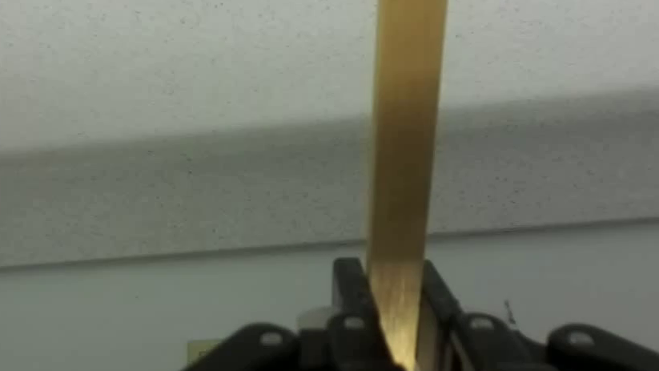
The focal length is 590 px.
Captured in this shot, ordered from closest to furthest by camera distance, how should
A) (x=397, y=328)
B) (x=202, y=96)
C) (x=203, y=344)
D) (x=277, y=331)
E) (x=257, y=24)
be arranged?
(x=277, y=331) → (x=397, y=328) → (x=257, y=24) → (x=202, y=96) → (x=203, y=344)

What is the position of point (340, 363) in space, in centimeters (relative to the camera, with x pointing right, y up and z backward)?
(0.2, -3.3, -10.7)

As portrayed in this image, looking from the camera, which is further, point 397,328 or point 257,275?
point 257,275

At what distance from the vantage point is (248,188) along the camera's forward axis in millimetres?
549

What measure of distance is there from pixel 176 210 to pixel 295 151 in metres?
0.126

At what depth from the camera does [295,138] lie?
53.7cm

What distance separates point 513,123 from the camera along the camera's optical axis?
21.19 inches

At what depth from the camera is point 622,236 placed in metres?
0.542

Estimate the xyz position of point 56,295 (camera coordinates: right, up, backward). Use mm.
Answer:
(-264, -106, -540)

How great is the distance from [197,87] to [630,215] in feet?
1.257

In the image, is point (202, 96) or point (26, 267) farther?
point (26, 267)

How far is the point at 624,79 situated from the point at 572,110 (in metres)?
0.045

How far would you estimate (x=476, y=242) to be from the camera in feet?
1.779

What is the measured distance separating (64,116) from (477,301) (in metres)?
0.390

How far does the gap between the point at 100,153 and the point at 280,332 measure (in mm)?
468

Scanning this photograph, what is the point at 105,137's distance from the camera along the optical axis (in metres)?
0.513

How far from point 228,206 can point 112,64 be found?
0.587 feet

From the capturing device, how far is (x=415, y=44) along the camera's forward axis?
0.124 meters

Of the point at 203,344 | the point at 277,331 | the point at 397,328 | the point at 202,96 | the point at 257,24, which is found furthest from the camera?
the point at 203,344

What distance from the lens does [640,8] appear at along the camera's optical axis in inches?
16.45

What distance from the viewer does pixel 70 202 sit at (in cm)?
55.0

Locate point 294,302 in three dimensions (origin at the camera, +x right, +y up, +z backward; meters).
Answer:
(-0.032, -0.107, -0.528)

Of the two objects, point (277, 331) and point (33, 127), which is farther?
point (33, 127)
